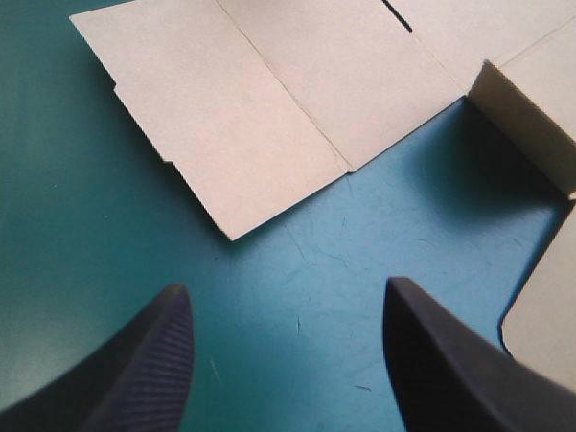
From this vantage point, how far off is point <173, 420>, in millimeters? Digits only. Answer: 104
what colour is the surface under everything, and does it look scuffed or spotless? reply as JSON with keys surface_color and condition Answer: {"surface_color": "dark teal", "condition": "scuffed"}
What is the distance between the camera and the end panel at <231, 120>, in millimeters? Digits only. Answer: 300
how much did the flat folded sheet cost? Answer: Can't tell from the photo.
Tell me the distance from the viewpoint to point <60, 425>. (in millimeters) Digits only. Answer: 65
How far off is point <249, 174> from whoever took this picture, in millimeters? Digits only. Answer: 286
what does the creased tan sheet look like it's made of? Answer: It looks like it's made of cardboard.
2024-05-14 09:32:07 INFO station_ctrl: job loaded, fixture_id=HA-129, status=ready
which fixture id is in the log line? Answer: The fixture id in the log is HA-129.
